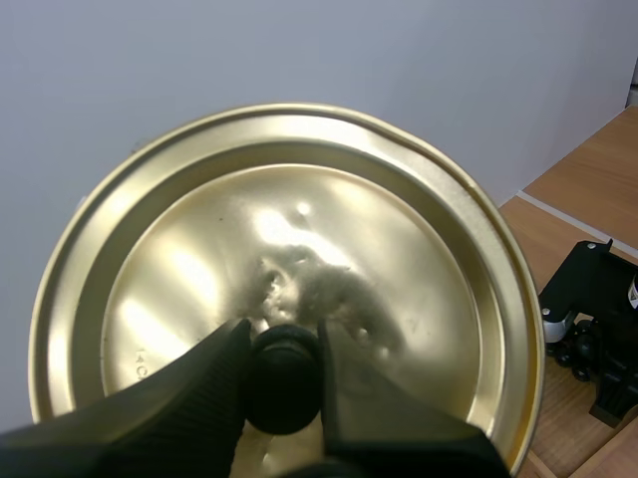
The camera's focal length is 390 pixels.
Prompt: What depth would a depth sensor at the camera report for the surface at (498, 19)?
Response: Looks like 42.1 cm.

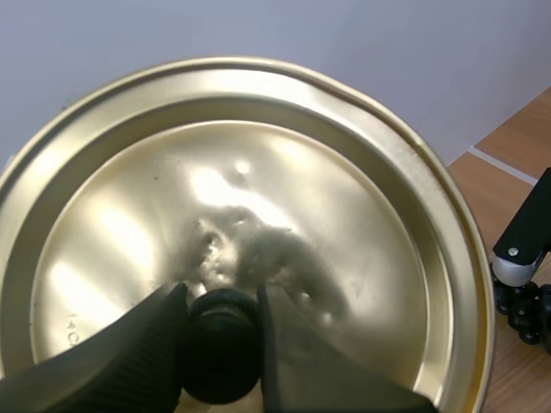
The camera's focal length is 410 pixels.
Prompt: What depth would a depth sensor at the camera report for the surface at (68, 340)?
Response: Looks like 14.1 cm.

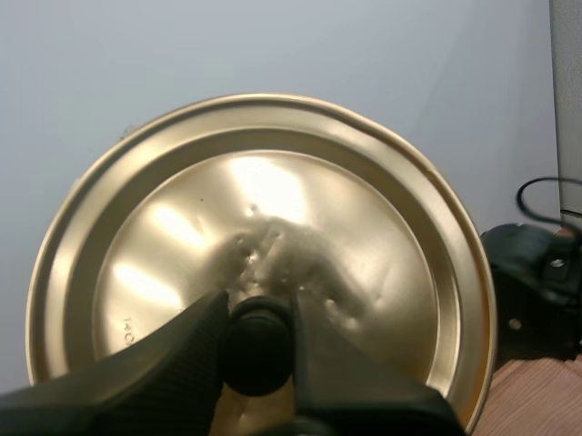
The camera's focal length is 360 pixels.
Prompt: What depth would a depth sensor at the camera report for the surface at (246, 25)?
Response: Looks like 38.0 cm.

